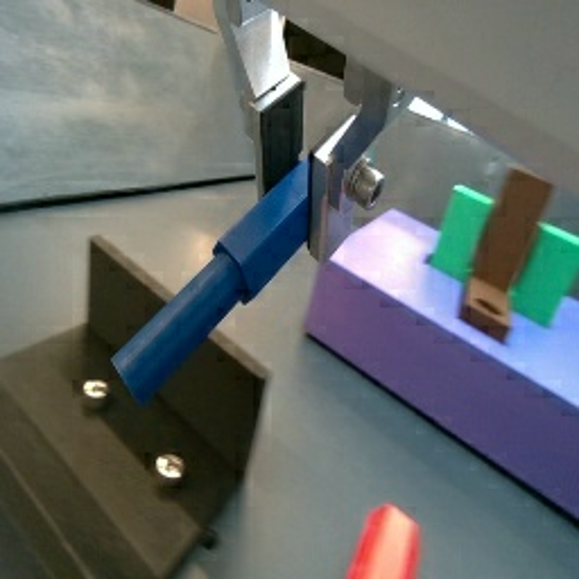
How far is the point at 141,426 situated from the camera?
169mm

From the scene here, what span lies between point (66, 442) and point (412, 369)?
8.12 inches

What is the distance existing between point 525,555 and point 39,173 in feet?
1.354

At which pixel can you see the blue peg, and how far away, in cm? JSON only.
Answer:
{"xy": [215, 288], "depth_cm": 11.2}

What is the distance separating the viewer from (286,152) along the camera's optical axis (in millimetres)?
135

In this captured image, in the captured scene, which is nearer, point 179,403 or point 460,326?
point 179,403

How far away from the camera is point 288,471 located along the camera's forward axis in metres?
0.184

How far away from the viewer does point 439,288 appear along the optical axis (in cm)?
28.3

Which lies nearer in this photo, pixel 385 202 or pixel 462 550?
pixel 462 550

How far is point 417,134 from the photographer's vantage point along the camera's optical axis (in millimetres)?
512

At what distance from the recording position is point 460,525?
0.620ft

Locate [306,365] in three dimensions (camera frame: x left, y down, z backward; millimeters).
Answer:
(-17, 42, -257)

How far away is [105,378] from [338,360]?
0.530 ft

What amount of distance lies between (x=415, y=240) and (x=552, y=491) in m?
0.202

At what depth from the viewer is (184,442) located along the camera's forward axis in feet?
0.556

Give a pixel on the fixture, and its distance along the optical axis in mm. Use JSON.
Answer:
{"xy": [136, 430], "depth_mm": 166}

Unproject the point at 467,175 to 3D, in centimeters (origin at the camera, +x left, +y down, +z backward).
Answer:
(-25.5, -11.8, -48.6)

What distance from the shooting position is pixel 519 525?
7.91 inches

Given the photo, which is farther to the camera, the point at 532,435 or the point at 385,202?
the point at 385,202
